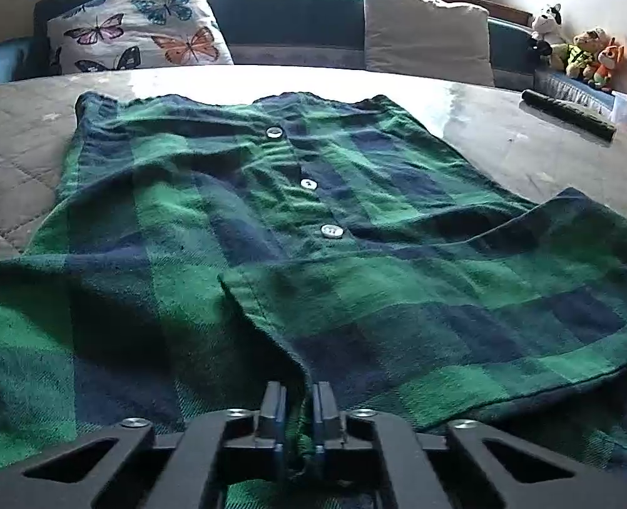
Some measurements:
(1) Does the point at (62, 504) sit beyond the 3 cm mark from the camera? (yes/no)
Solution: yes
(2) How far off is the point at (2, 161) from whoever took this picture? Use cm.
Solution: roughly 33.4 cm
(3) please estimate depth for the point at (204, 94)
Use cm.
Solution: roughly 49.4 cm
